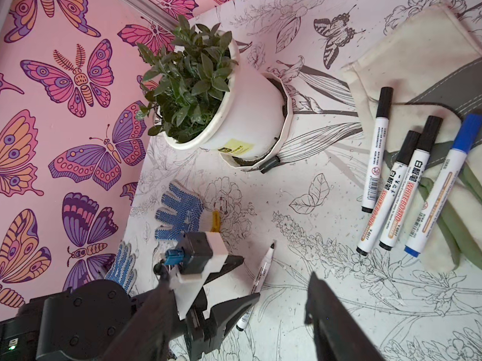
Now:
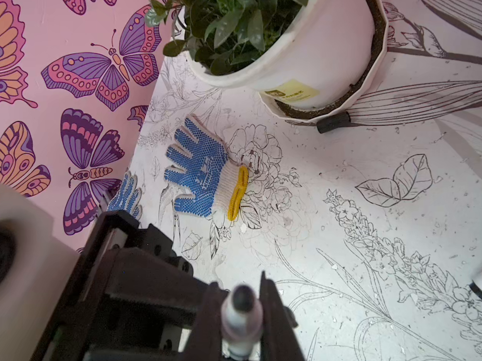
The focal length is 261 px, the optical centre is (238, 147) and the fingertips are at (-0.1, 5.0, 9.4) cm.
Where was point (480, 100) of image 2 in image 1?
[343, 134]
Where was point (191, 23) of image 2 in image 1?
[164, 114]
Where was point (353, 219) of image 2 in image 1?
[291, 228]
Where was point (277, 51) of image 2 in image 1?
[213, 123]
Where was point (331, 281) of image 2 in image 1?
[284, 280]
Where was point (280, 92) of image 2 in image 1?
[227, 148]
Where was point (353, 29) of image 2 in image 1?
[265, 104]
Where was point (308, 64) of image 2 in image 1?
[238, 127]
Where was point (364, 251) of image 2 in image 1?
[301, 249]
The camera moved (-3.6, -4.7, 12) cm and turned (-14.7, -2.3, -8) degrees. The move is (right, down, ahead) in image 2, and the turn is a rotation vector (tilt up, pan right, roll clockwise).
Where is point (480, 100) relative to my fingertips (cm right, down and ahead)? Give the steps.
Same point in image 1: (343, 134)
Lens distortion: small
With the camera's turn undone = (343, 134) rotated by (14.7, 2.3, 8) degrees = (366, 81)
Shift in x = 366 - 480 = -114 px
Pixels from centre = 366 - 238 = 128 px
Depth = (focal length · move right - pixels from centre · move ahead) / shift = (261 · (-3.6) - 128 · 12) / (-114) = (-939.6 - 1536) / (-114) = -2475.6 / (-114) = 21.7 cm
Right of the camera ≈ 20.1 cm
Down from the camera ≈ -3.7 cm
Offset = (right, down, depth) - fingertips = (20.1, -3.7, 21.7) - (-0.1, 5.0, 9.4) = (20.2, -8.7, 12.3) cm
Between the fingers? no
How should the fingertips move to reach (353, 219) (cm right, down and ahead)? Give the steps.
Same point in image 1: (291, 228)
Lens distortion: small
With the camera's turn undone = (291, 228) rotated by (14.7, 2.3, 8) degrees = (292, 166)
Shift in x = 292 - 353 = -61 px
Pixels from centre = 292 - 238 = 54 px
Depth = (focal length · move right - pixels from centre · move ahead) / shift = (261 · (-3.6) - 54 · 12) / (-61) = (-939.6 - 648) / (-61) = -1587.6 / (-61) = 26.0 cm
Right of the camera ≈ 11.5 cm
Down from the camera ≈ 6.7 cm
Offset = (right, down, depth) - fingertips = (11.5, 6.7, 26.0) - (-0.1, 5.0, 9.4) = (11.6, 1.7, 16.6) cm
Between the fingers? no
